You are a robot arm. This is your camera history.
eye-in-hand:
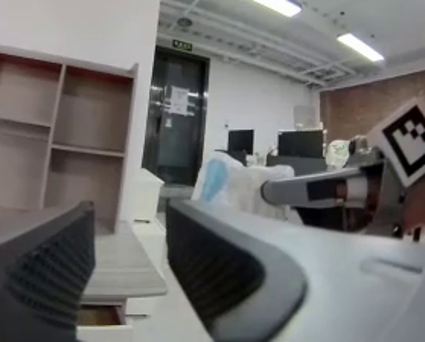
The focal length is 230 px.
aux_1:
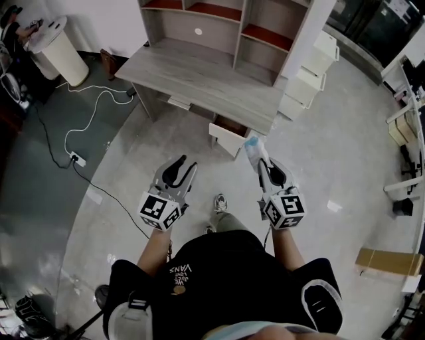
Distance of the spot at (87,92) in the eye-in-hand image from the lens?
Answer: 0.72 m
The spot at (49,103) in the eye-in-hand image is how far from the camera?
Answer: 0.65 m
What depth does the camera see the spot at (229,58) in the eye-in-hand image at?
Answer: 4.03 m
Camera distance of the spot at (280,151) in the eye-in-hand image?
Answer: 2.82 m
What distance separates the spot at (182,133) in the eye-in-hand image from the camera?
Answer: 3.78 m
